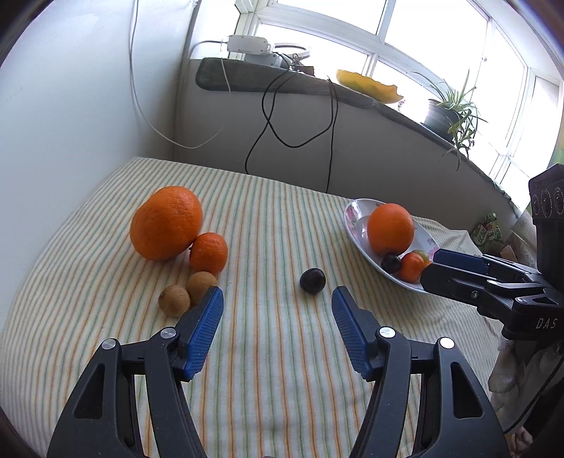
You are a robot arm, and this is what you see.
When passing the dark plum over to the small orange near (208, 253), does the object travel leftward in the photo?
Yes
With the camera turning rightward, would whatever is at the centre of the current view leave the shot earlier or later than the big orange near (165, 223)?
Later
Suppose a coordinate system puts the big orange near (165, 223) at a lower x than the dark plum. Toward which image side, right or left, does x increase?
Right
